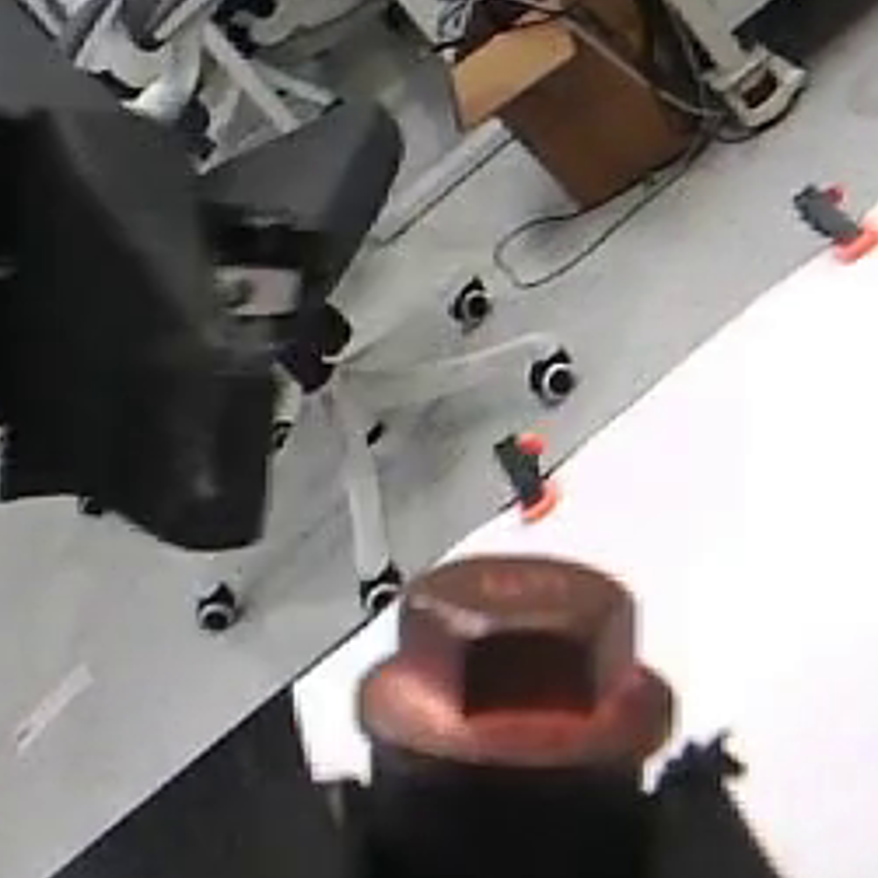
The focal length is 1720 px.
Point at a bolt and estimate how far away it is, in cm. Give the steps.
Position in the image: (515, 666)
Endpoints: (514, 764), (525, 561)
Size in pixels = √((525 - 514)² + (764 - 561)²) = 203 px
True size ≈ 1.3 cm
Distance from the camera = focal length · true size / size in pixels = 1720 · 1.3 / 203 = 11.0 cm
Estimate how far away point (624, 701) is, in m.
0.11
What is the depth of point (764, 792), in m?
0.54
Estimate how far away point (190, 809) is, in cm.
74.8
